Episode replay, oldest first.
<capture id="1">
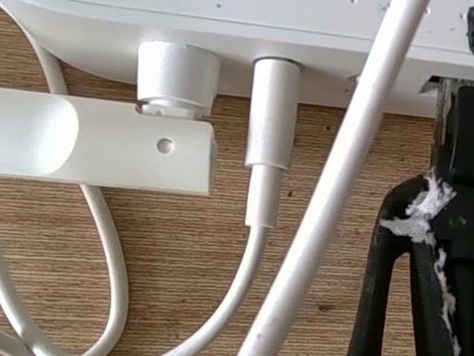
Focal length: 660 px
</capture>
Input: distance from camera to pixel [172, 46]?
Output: 5.0 inches
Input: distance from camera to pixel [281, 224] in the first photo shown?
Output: 5.9 inches
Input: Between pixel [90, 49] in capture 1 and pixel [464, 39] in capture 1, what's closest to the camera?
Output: Pixel [464, 39] in capture 1
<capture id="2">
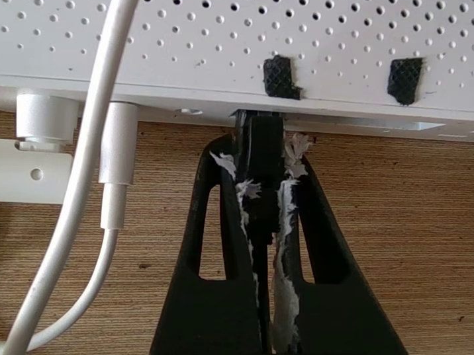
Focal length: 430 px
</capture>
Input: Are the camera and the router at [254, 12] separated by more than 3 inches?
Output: Yes
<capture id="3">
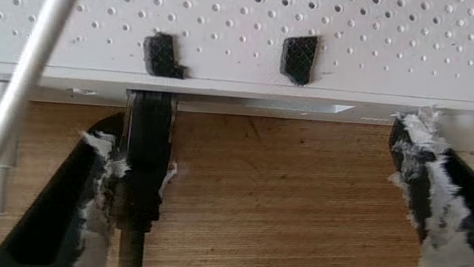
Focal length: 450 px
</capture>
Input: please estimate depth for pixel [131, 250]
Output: 5.1 inches
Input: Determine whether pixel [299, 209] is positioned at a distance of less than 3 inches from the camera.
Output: No
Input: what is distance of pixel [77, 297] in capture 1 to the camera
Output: 5.9 inches
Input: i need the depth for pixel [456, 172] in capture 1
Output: 4.1 inches
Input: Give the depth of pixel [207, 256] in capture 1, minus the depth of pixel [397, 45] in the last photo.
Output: 1.4 inches
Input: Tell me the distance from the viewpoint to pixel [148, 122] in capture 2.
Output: 5.3 inches
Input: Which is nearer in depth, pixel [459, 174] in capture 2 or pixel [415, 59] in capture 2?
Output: Pixel [415, 59] in capture 2
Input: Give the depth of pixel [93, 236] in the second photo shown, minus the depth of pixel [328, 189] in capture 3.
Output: -0.9 inches
